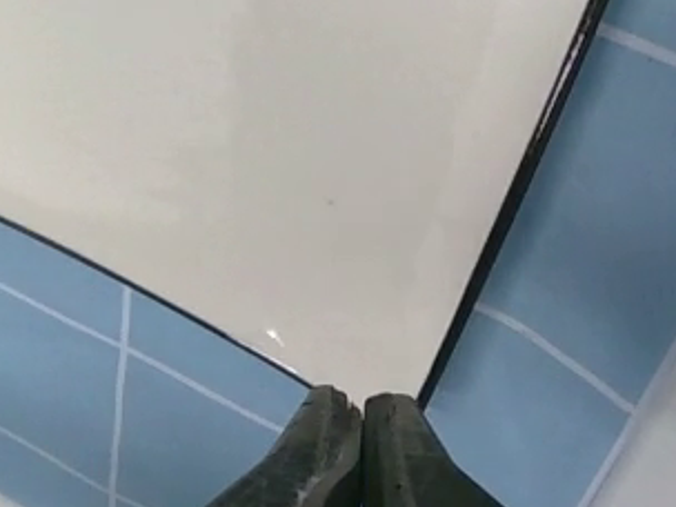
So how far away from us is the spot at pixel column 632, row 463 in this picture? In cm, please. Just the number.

24.1

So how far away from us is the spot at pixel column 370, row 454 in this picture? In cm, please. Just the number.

11.9

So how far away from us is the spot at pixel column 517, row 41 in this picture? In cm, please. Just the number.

19.2

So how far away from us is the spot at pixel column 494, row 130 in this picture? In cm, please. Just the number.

20.4

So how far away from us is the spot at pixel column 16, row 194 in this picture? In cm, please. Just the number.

29.3

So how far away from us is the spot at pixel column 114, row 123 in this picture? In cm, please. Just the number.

25.4

